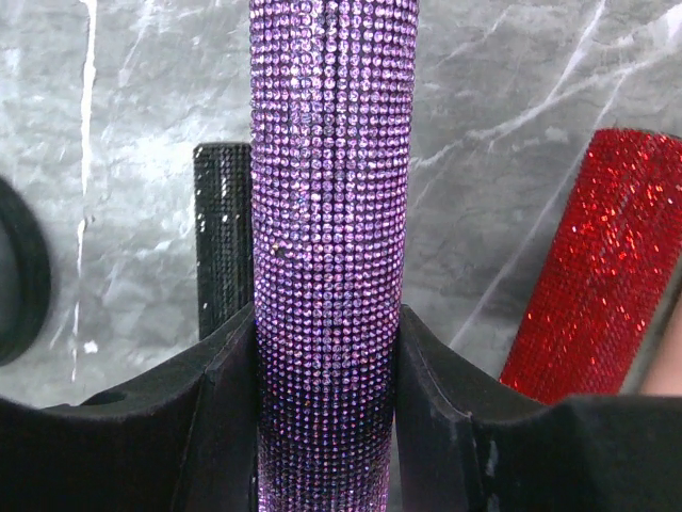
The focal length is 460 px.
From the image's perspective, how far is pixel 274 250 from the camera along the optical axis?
10.5 cm

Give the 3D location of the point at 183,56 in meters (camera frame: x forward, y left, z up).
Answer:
(0.195, 0.067, 0.085)

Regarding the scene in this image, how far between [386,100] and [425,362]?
5.5cm

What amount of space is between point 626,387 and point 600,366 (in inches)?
1.97

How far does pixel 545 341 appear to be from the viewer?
161mm

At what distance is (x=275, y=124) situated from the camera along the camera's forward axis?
0.10 meters

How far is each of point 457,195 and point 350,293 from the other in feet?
0.33

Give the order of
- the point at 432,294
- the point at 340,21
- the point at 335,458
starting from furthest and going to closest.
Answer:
the point at 432,294 → the point at 335,458 → the point at 340,21

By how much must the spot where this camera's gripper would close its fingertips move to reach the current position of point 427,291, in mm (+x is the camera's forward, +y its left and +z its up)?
(47, -41, 3)

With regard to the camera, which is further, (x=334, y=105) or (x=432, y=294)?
(x=432, y=294)

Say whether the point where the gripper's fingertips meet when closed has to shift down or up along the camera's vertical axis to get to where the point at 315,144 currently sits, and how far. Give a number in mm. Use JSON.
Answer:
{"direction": "up", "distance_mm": 41}

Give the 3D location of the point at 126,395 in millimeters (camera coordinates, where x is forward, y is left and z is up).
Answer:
(75, 35, -23)

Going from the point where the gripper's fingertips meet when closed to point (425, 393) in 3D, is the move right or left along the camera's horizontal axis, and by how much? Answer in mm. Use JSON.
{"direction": "right", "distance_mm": 18}

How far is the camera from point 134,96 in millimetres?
201

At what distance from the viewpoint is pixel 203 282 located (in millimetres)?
181

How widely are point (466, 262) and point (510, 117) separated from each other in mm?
60

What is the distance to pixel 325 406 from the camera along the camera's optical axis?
0.358 ft

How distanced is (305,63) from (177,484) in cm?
7.7

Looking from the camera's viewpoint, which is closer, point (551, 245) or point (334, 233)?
point (334, 233)

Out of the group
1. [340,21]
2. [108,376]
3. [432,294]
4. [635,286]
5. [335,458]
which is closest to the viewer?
[340,21]

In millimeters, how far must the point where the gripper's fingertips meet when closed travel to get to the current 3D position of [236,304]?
48

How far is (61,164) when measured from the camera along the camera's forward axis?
0.21 meters

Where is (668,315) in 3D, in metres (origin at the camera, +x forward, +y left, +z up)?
(0.182, -0.132, -0.024)

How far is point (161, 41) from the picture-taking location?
0.20 meters

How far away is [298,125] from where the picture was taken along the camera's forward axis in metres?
0.10

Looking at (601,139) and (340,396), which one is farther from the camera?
(601,139)

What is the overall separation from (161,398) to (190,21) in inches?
6.83
